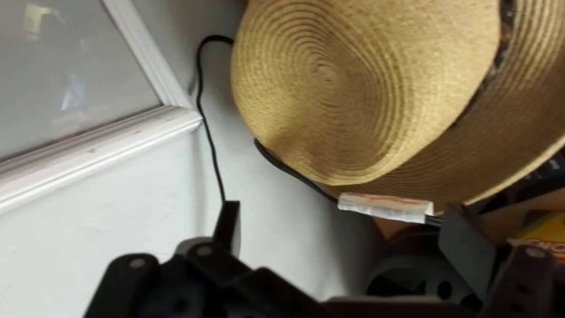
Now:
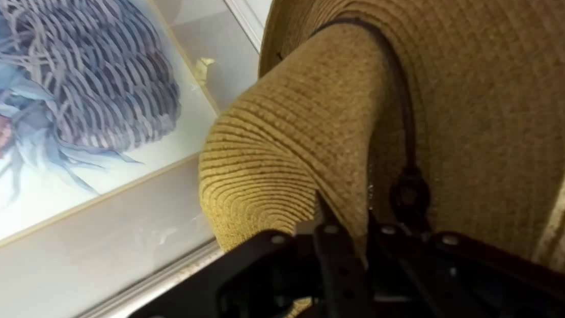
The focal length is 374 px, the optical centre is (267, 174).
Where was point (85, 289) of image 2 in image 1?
out of view
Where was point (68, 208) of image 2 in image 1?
out of view
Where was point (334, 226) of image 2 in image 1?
on the gripper
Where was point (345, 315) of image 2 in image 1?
on the gripper
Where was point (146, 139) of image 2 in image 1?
out of view
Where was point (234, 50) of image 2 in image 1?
out of view
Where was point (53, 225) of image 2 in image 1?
out of view
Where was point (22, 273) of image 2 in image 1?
out of view
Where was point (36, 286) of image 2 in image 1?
out of view
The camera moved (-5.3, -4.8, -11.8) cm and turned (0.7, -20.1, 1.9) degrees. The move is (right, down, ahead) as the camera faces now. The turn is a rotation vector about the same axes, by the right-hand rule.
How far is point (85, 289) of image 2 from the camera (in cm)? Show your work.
In image 1: out of view, so can't triangulate
Estimated depth ≈ 35.7 cm
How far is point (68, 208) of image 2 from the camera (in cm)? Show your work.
In image 1: out of view, so can't triangulate
Estimated depth ≈ 37.8 cm
